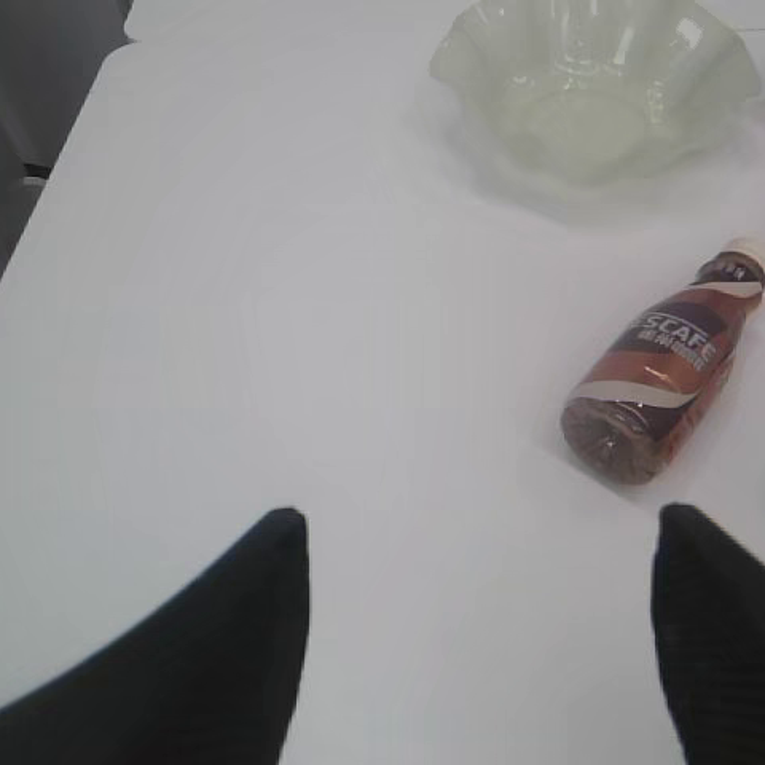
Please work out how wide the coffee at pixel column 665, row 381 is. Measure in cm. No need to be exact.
5 centimetres
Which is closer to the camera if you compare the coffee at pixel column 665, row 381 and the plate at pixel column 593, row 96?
the coffee
